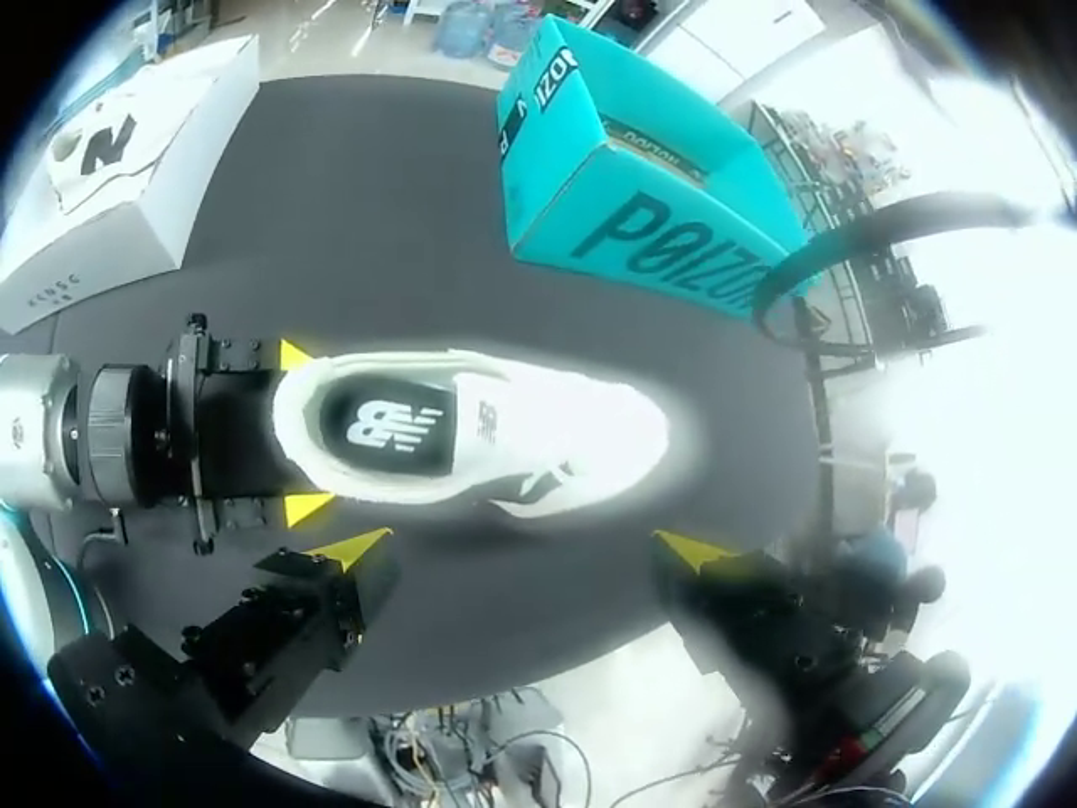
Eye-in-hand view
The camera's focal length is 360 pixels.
A caption banner slides in from one edge of the photo. From which edge, top or bottom, must it come to cover the teal shoebox at 633,184 before the shoe at 440,425?
(A) bottom (B) top
Answer: (B) top
If a flashlight at the shoe at 440,425 were aimed straight at the teal shoebox at 633,184, which way across the photo would its beam point, right or left?
(A) left (B) right
Answer: (B) right
If a robot misplaced the teal shoebox at 633,184 onto the shoe at 440,425's location, which direction in the image fixes it, right or left?
(A) left (B) right
Answer: (B) right
Which of the shoe at 440,425 or the teal shoebox at 633,184 has the larger y coordinate if y increases downward in the image?
(A) the shoe (B) the teal shoebox
Answer: (A) the shoe
